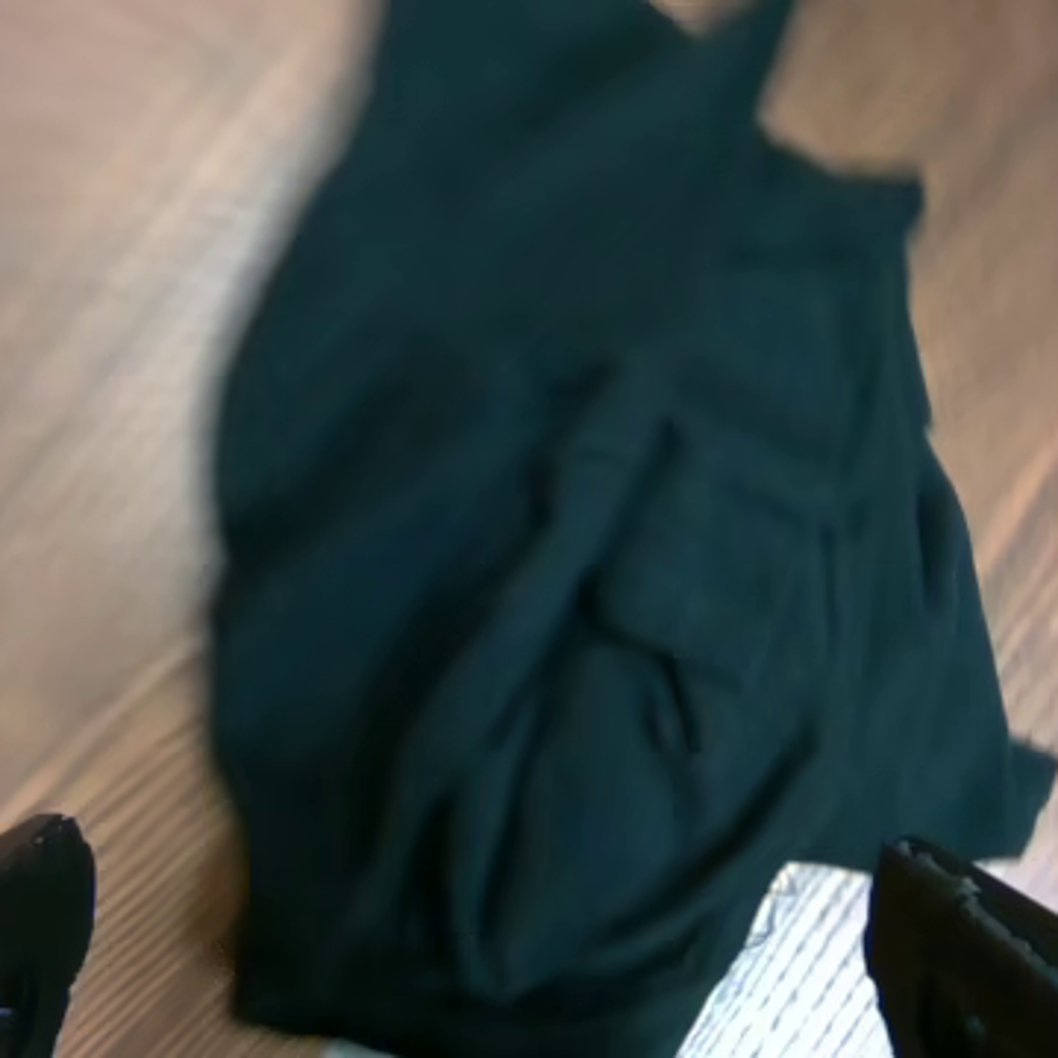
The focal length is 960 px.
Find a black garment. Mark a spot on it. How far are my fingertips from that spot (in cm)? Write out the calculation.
Where the fingertips would meet: pixel (478, 868), depth: about 9.5 cm
Black garment: pixel (606, 674), depth: about 26.7 cm
Forward = object depth - fingertip depth = 26.7 - 9.5 = 17.2 cm
Right of the fingertips: about 3.4 cm
Down from the fingertips: about 0.6 cm
Straight-line distance = sqrt(forward^2 + right^2 + down^2) = sqrt(17.2^2 + 3.4^2 + 0.6^2) = 17.5 cm
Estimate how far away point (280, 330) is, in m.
0.278
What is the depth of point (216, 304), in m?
0.296
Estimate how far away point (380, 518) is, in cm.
26.0
